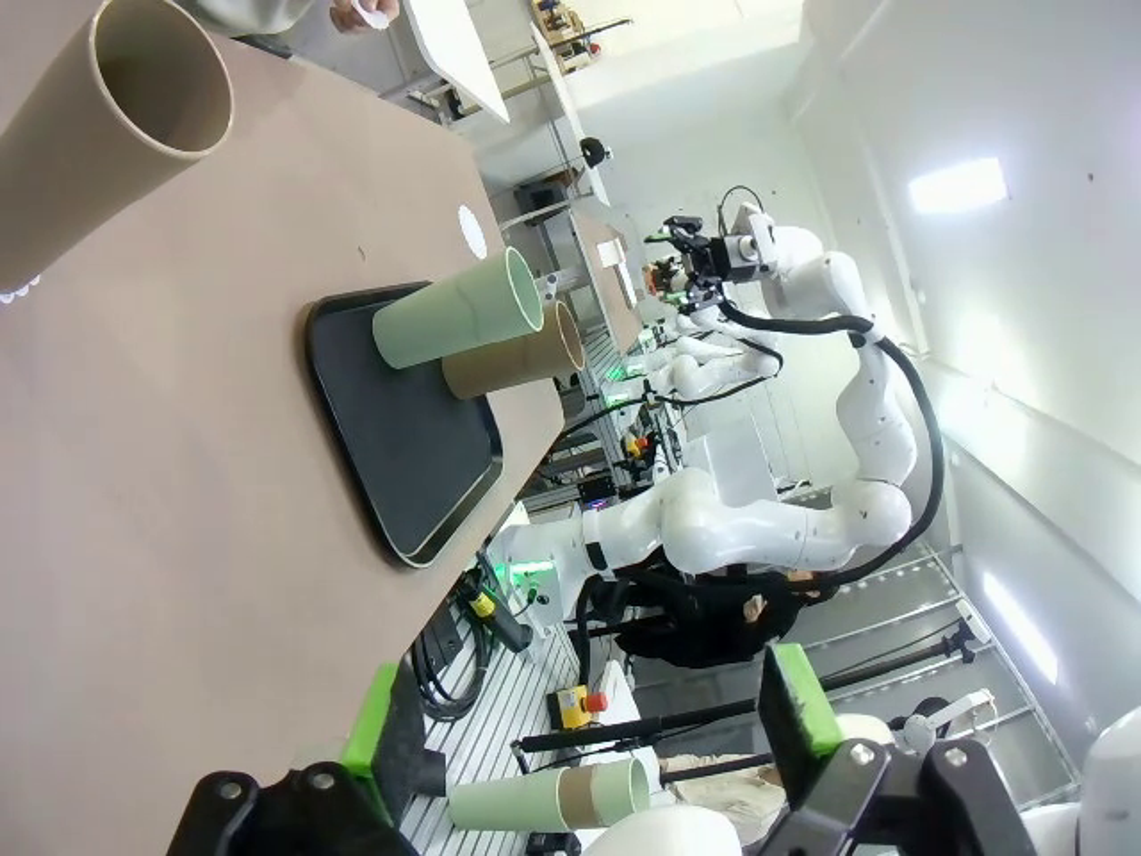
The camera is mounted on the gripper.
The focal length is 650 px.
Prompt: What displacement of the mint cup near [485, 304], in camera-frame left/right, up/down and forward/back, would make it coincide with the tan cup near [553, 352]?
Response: right 60 millimetres, then down 28 millimetres, then forward 134 millimetres

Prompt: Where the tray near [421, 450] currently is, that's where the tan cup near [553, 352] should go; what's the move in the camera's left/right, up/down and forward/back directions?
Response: left 137 millimetres, then down 108 millimetres, then back 52 millimetres

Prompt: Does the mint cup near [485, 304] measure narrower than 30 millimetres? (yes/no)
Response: no

